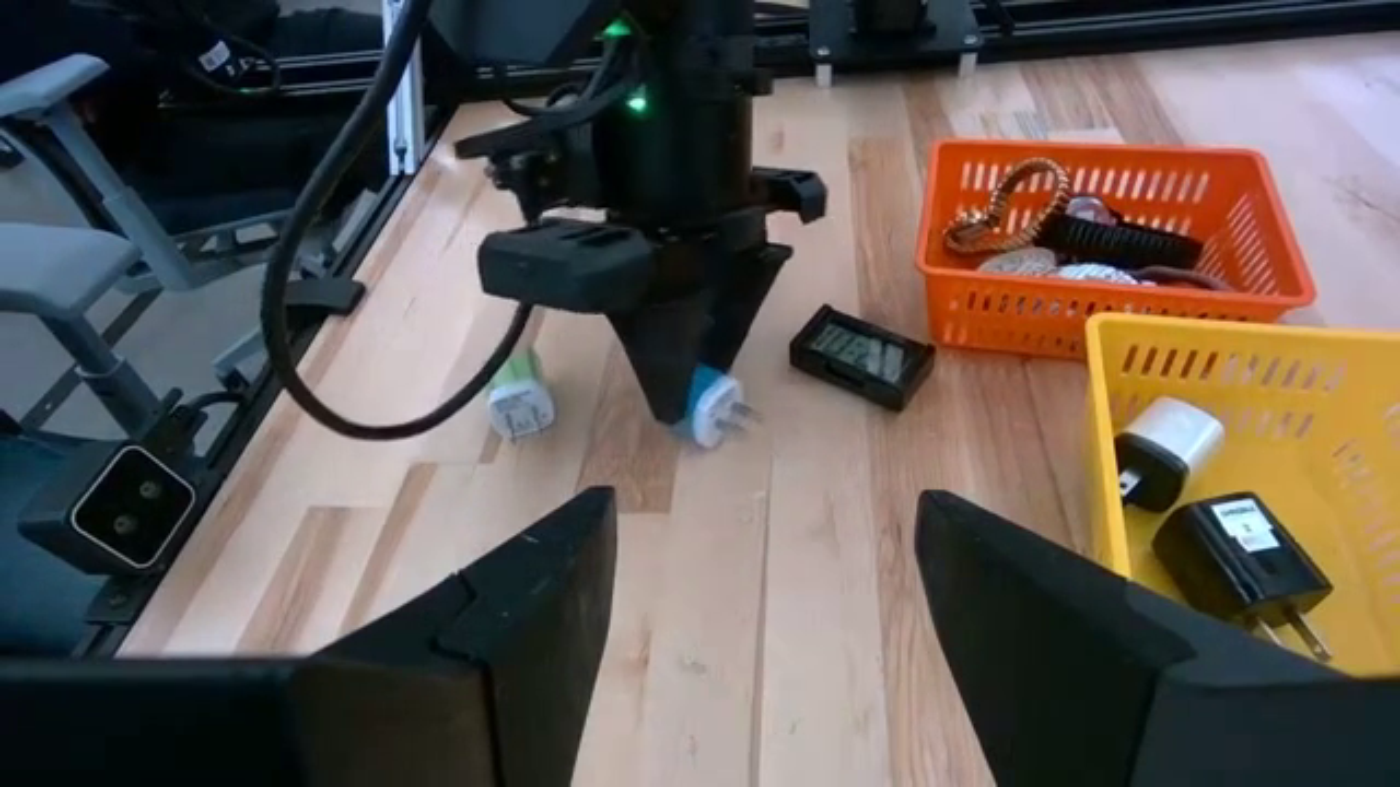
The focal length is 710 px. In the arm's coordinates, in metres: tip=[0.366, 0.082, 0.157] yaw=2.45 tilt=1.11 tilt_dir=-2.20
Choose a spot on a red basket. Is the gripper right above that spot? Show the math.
Red basket: pixel (1197, 193)
Going straight down, the gripper lands: below the picture
Gap right in the picture ≈ 0.220 m
Gap up in the picture ≈ 0.251 m
Picture right, in the arm's axes = (cos(yaw), sin(yaw)) = (cos(2.45), sin(2.45)) = (-0.770, 0.638)
Picture up, in the arm's axes = (-sin(yaw), cos(yaw)) = (-0.638, -0.770)
Move = gap right × picture right + gap up × picture up = 0.220 × (-0.770, 0.638) + 0.251 × (-0.638, -0.770) = (-0.330, -0.053) m
Goal = tip + move = (0.366, 0.082) + (-0.330, -0.053) = (0.036, 0.029) m
Distance to move = √((-0.330)² + (-0.053)²) = 0.334 m
Lined up (within 0.02 m)? 0.334 ≥ 0.02, so no
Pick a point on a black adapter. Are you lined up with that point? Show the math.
Black adapter: pixel (1247, 576)
Going straight down, the gripper lands: below the picture
Gap right in the picture ≈ 0.151 m
Gap up in the picture ≈ 0.054 m
Picture right, in the arm's axes = (cos(yaw), sin(yaw)) = (cos(2.45), sin(2.45)) = (-0.770, 0.638)
Picture up, in the arm's axes = (-sin(yaw), cos(yaw)) = (-0.638, -0.770)
Move = gap right × picture right + gap up × picture up = 0.151 × (-0.770, 0.638) + 0.054 × (-0.638, -0.770) = (-0.151, 0.055) m
Goal = tip + move = (0.366, 0.082) + (-0.151, 0.055) = (0.215, 0.137) m
Distance to move = √((-0.151)² + 0.055²) = 0.161 m
Lined up (within 0.02 m)? 0.161 ≥ 0.02, so no
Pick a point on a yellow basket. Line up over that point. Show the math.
Yellow basket: pixel (1296, 385)
Going straight down, the gripper lands: below the picture
Gap right in the picture ≈ 0.208 m
Gap up in the picture ≈ 0.132 m
Picture right, in the arm's axes = (cos(yaw), sin(yaw)) = (cos(2.45), sin(2.45)) = (-0.770, 0.638)
Picture up, in the arm's axes = (-sin(yaw), cos(yaw)) = (-0.638, -0.770)
Move = gap right × picture right + gap up × picture up = 0.208 × (-0.770, 0.638) + 0.132 × (-0.638, -0.770) = (-0.244, 0.031) m
Goal = tip + move = (0.366, 0.082) + (-0.244, 0.031) = (0.122, 0.113) m
Distance to move = √((-0.244)² + 0.031²) = 0.246 m
Lined up already (within 0.02 m)? 0.246 ≥ 0.02, so no
